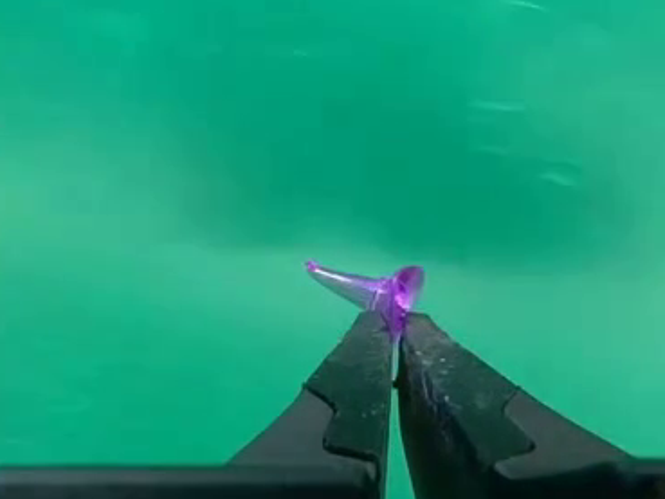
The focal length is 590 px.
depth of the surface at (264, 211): 17 centimetres
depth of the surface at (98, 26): 16 centimetres
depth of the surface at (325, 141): 16 centimetres
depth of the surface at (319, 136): 16 centimetres
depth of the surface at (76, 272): 18 centimetres
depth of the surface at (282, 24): 16 centimetres
